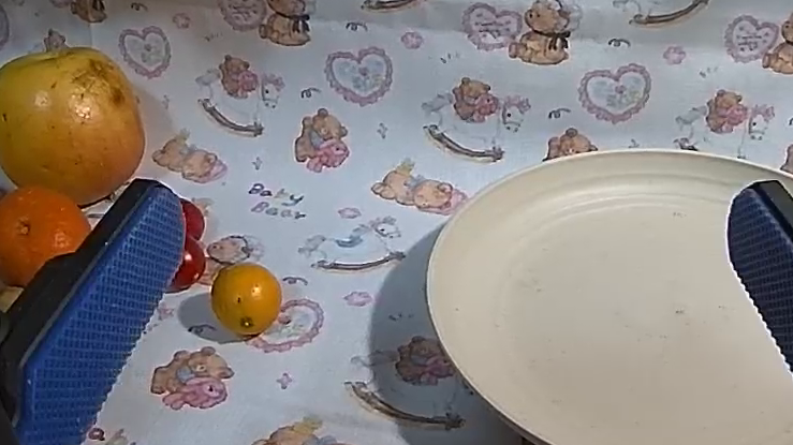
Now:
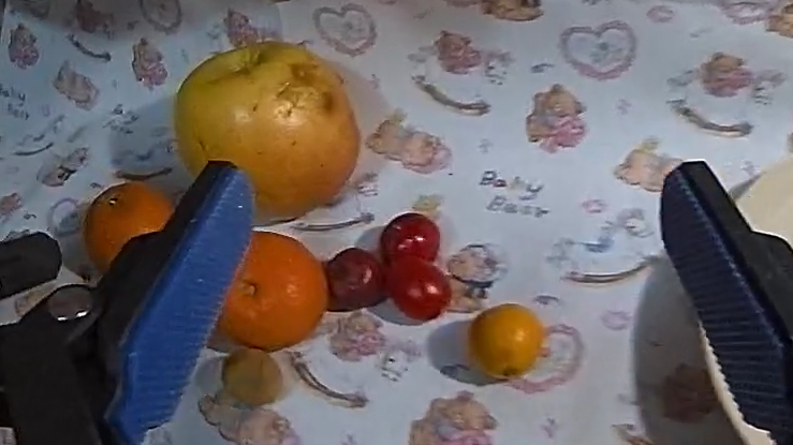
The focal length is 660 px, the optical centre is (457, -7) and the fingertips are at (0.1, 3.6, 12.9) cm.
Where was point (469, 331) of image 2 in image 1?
[212, 289]
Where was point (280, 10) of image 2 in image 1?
[92, 30]
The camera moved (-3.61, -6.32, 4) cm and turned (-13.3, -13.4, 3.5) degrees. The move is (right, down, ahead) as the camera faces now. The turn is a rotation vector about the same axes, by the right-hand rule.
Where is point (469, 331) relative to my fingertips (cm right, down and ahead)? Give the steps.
Match in image 1: (212, 289)
Lens distortion: large, but it has little effect on this depth
Corrected for the turn = (212, 289) rotated by (13.3, 13.4, -3.5) degrees = (399, 117)
Parallax in y = 117 - 331 = -214 px
Pixels from centre = 117 - (-7) = 124 px
Depth = (focal length × move down - pixels from centre × move ahead) / parallax = (660 × (-6.32) - 124 × 4) / (-214) = (-4171.2 - 496) / (-214) = -4667.2 / (-214) = 21.8 cm
Right of the camera ≈ 0.5 cm
Down from the camera ≈ 12.3 cm
From the fingertips = (right, down, depth) - fingertips = (0.5, 12.3, 21.8) - (0.1, 3.6, 12.9) = (0.4, 8.7, 8.9) cm
Is that point where the fingertips would close? no
